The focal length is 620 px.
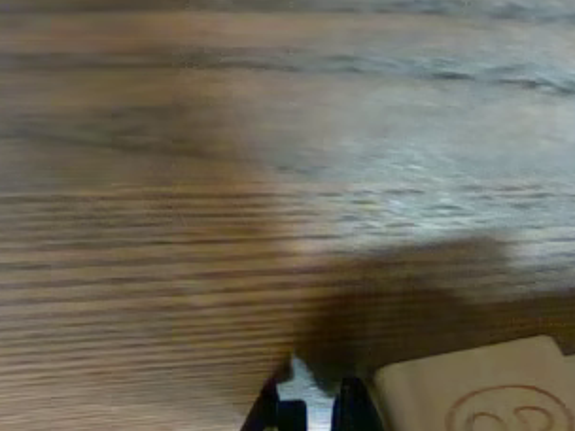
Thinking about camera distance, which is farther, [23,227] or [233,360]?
[233,360]

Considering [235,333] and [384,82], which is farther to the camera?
[235,333]

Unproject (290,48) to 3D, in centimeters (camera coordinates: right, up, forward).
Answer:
(0.0, 1.6, 5.7)

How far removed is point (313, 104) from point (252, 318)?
0.033 m

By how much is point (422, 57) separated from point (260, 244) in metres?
0.028

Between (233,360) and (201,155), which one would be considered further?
(233,360)

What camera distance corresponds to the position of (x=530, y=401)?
0.299 feet

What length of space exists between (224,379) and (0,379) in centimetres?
3.0

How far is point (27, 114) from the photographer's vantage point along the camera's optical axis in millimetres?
57

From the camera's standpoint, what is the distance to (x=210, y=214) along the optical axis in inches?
2.71

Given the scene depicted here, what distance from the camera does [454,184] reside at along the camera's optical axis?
0.073m

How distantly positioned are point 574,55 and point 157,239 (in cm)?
4.9

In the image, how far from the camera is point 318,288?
3.16 inches

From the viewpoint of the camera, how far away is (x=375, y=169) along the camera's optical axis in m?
0.069

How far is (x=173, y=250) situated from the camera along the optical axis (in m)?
0.071

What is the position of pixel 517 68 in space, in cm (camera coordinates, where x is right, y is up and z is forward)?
(2.4, 1.5, 6.3)

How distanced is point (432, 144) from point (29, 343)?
5.4 cm

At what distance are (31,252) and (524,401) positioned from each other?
0.072 meters

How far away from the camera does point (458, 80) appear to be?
6.3cm

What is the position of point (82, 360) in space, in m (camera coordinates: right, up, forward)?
(-0.027, -0.019, 0.081)

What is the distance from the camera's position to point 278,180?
67 mm
